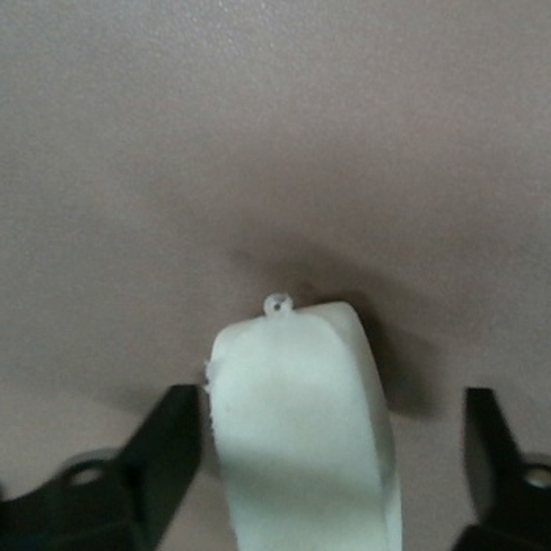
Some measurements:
How far do I shift left or right to line up with the bun @ [304, 452] (cm)?

Measured left/right from the fingertips, the bun @ [304, 452] sits 0.3 cm left.

How far from the camera would you say the bun @ [304, 452] is (cm)?

The photo places the bun @ [304, 452] at a depth of 13.0 cm.

